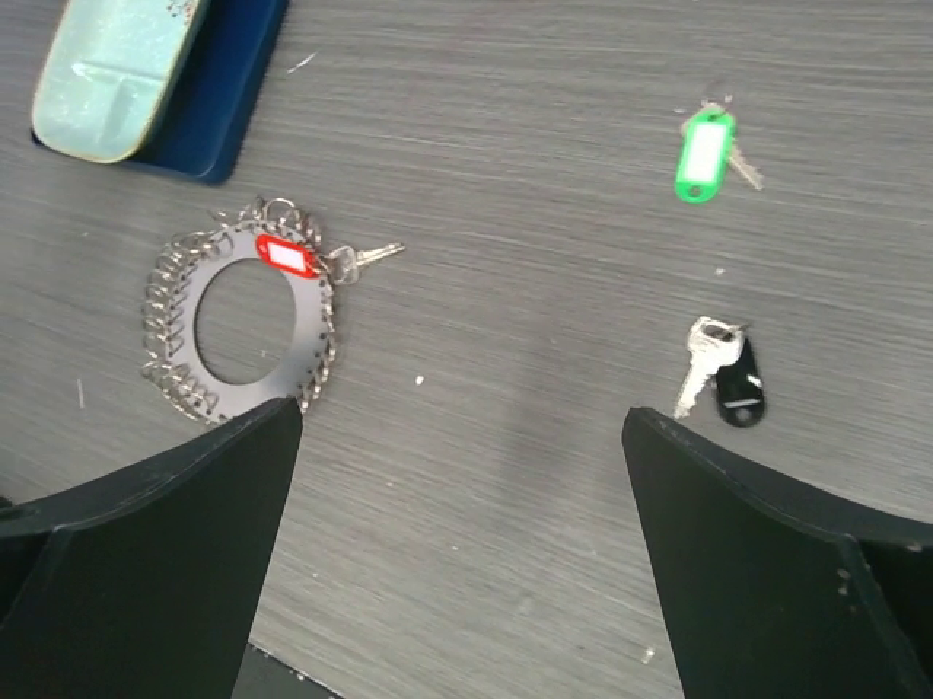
> A hand reaching in from which edge of the photo is less likely to knock the silver key at pixel (715, 342), left or right?
left
> Which half of a non-mirrored copy of this photo contains the silver key at pixel (715, 342), left or right?
right
> Does the black key at pixel (739, 389) appear somewhere other than left of the photo's centre?
yes
> Counting pixel rows from the top of the image, which of the black key at pixel (739, 389) or the red-tagged key at pixel (286, 255) has the lower row index?
the red-tagged key
> Suppose the camera faces due south. Is the red-tagged key at pixel (286, 255) on the east or west side of the black key at pixel (739, 389)?
east
